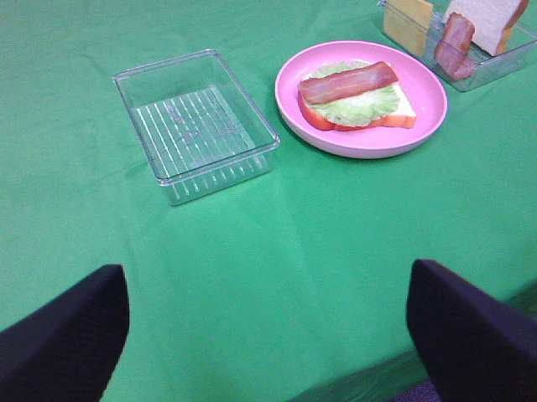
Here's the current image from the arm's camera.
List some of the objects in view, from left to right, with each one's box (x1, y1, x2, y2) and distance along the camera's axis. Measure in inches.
clear plastic container: [113, 49, 279, 205]; 19.9 in
pink plate: [275, 41, 447, 158]; 21.0 in
bread slice: [298, 83, 416, 131]; 19.8 in
bacon slice: [299, 61, 399, 104]; 20.5 in
green lettuce leaf: [308, 61, 400, 126]; 19.8 in
clear plastic container: [378, 0, 537, 91]; 21.9 in
yellow cheese slice: [383, 0, 433, 56]; 23.5 in
bacon slice: [434, 13, 475, 80]; 21.5 in

